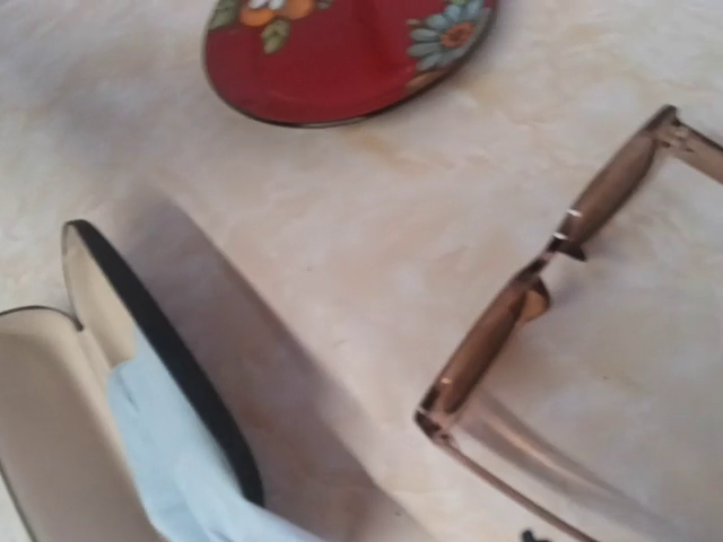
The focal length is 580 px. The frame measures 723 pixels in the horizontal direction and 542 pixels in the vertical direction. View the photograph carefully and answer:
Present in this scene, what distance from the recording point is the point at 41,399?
9.50 inches

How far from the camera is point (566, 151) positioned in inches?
9.31

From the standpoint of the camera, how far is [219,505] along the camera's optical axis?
0.184 metres

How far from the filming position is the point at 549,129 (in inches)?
9.55

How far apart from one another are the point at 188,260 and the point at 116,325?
0.157ft

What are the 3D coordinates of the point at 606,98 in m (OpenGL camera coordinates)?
(0.112, 0.078, -0.240)

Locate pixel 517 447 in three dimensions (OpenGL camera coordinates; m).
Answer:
(0.059, -0.064, -0.200)

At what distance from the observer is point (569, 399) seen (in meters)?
0.201

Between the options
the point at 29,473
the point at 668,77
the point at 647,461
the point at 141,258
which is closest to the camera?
the point at 647,461

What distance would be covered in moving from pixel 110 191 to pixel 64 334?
0.279ft

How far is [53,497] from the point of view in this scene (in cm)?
20.6

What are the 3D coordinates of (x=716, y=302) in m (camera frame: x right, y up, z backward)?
(0.137, -0.011, -0.197)

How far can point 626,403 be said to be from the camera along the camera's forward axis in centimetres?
19.5

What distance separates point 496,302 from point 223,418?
96 millimetres

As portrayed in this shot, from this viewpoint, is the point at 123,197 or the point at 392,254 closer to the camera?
the point at 392,254

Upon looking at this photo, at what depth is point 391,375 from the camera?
8.78 inches

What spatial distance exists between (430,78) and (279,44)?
0.096 m

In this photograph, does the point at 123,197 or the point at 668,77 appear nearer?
the point at 668,77

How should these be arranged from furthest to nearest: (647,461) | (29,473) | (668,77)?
(668,77) > (29,473) > (647,461)

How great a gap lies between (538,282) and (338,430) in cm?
9.5

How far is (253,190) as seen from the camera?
0.898ft

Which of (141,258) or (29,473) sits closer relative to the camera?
(29,473)

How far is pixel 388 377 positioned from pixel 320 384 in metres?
0.028
